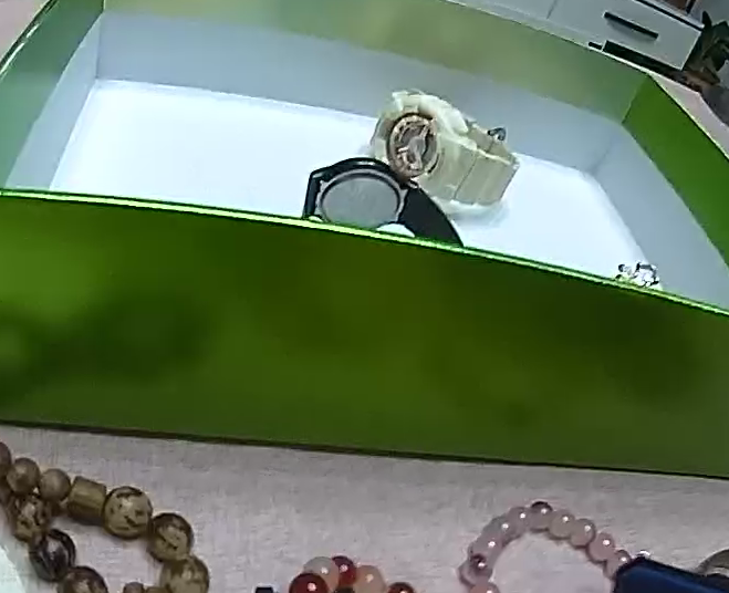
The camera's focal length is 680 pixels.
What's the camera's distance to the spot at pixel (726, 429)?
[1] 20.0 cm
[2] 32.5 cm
[1] 20.0 cm
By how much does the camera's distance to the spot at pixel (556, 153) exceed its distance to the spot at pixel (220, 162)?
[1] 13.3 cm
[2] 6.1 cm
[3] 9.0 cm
[3] 9.0 cm
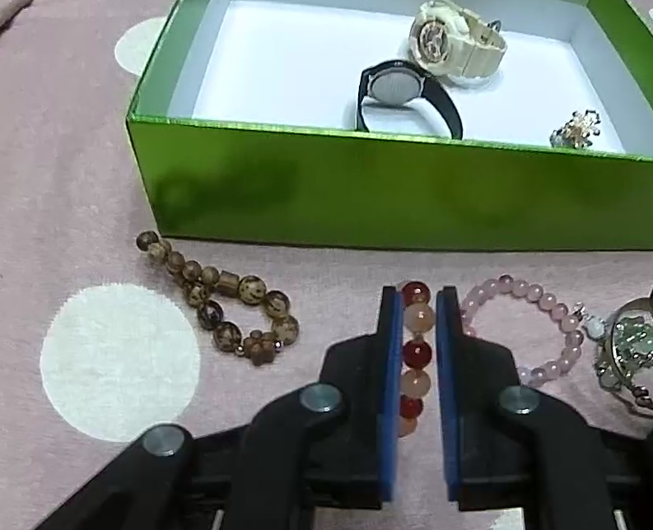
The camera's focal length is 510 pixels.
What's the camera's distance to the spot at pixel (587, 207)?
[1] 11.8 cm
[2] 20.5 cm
[2] 20.5 cm
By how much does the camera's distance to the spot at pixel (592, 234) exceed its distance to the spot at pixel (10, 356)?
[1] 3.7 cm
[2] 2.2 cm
[1] 3.7 cm
